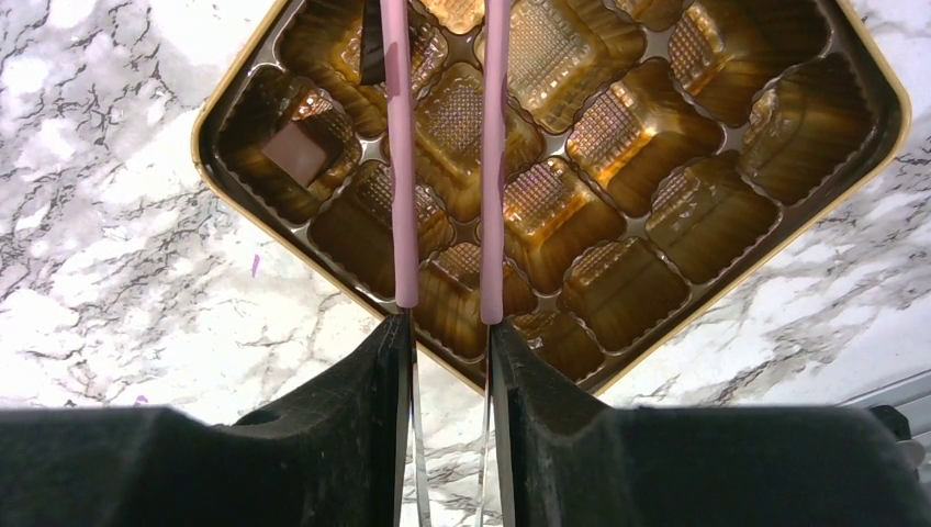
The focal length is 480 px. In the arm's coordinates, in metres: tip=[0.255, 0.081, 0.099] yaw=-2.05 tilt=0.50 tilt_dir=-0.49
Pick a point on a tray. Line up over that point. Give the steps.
Tray: at (709, 114)
Where the gripper would land: (457, 243)
Offset right in the picture ~ 0.088 m
Offset up in the picture ~ 0.060 m
Picture right, in the arm's axes = (cos(yaw), sin(yaw)) = (cos(-2.05), sin(-2.05)) = (-0.461, -0.887)
Picture up, in the arm's axes = (-sin(yaw), cos(yaw)) = (0.887, -0.461)
Move = offset right * picture right + offset up * picture up = 0.088 * (-0.461, -0.887) + 0.060 * (0.887, -0.461) = (0.013, -0.106) m
New position = tip + move = (0.255, 0.081) + (0.013, -0.106) = (0.268, -0.025) m
Distance to move = sqrt(0.013**2 + (-0.106)**2) = 0.107 m
Lined up already (within 0.02 m)? 0.107 >= 0.02, so no
